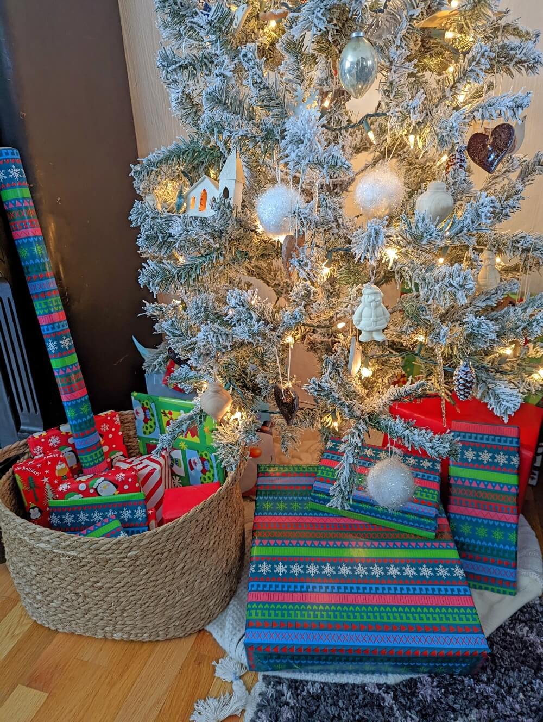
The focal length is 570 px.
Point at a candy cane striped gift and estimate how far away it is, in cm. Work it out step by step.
Position in the image: (151, 478)
Edges: (143, 456), (162, 522)
Apparent span = √((162 - 143)² + (522 - 456)²) = 69 px
Physical span ≈ 13.9 cm
Depth = focal length · physical span / apparent span = 570 · 13.9 / 69 = 114.8 cm
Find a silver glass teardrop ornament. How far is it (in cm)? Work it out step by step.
Position in the image: (358, 66)
Edges: (355, 97), (359, 30)
Apparent span = √((359 - 355)² + (97 - 30)²) = 67 px
Physical span ≈ 8.8 cm
Depth = focal length · physical span / apparent span = 570 · 8.8 / 67 = 74.9 cm
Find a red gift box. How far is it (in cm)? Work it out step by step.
Position in the image: (479, 416)
Edges: (395, 404), (536, 446)
Apparent span = √((536 - 395)² + (446 - 404)²) = 147 px
Physical span ≈ 31.7 cm
Depth = focal length · physical span / apparent span = 570 · 31.7 / 147 = 122.9 cm
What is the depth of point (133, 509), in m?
1.035
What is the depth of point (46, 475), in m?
1.088
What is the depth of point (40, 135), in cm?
111.7
